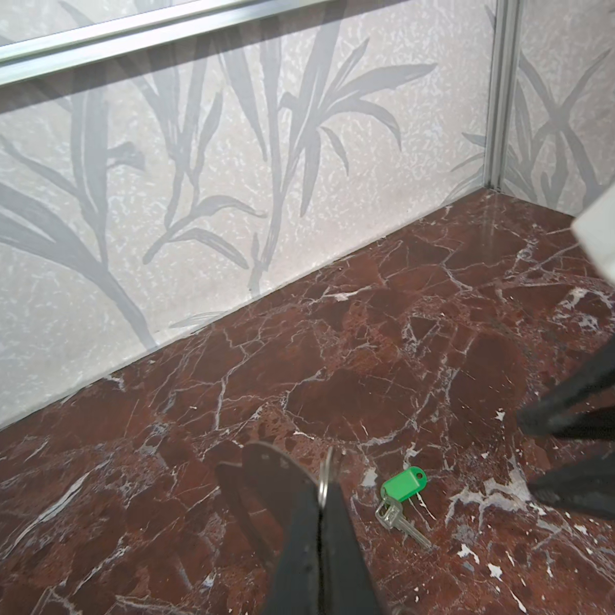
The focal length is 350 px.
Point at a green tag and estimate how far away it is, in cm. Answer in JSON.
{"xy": [407, 483], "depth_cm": 34.5}
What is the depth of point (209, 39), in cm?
47.0
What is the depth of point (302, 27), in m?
0.52
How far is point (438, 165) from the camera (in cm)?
74.8
